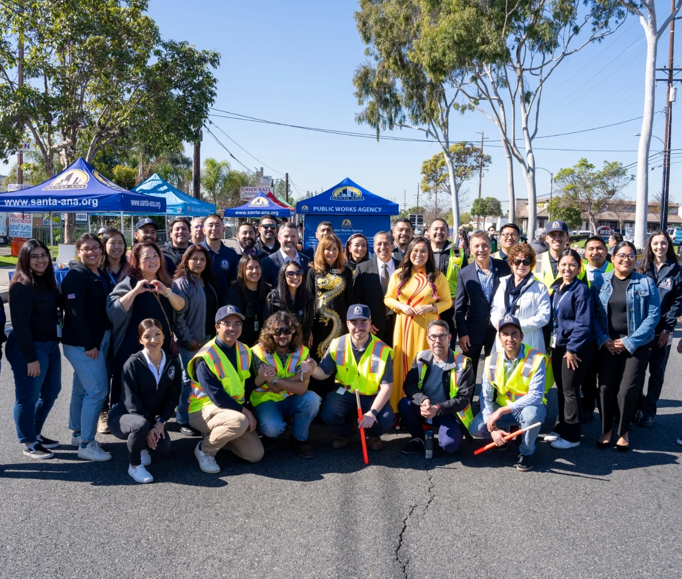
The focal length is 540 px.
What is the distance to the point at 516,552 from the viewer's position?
3111 millimetres

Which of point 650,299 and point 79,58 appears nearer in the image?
point 650,299

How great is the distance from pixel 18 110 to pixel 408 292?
13155mm

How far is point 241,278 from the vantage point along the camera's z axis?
5129mm

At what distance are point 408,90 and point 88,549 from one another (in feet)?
82.4

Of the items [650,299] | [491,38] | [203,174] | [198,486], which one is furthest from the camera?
[203,174]

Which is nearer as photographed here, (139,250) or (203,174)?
(139,250)

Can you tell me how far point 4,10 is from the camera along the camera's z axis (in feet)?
45.5

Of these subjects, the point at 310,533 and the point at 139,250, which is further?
the point at 139,250

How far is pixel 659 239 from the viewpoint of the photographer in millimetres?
5281

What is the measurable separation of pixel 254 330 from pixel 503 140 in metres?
16.3

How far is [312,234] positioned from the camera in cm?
1416

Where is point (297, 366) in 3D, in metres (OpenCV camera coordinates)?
(-0.37, 0.65, 4.63)

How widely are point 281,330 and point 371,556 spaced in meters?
1.97

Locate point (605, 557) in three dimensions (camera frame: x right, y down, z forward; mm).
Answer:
(1488, 1512, 3064)

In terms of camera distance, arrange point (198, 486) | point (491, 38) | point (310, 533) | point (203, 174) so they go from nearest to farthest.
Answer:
point (310, 533) < point (198, 486) < point (491, 38) < point (203, 174)

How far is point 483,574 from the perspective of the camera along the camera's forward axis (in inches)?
114

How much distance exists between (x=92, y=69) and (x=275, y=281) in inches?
489

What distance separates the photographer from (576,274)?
15.7ft

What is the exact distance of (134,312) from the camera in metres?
4.39

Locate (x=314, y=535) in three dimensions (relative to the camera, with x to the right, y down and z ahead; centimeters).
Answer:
(-16, 148, 327)

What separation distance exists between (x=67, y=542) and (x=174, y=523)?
60 cm

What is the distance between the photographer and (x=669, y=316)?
5.08 meters
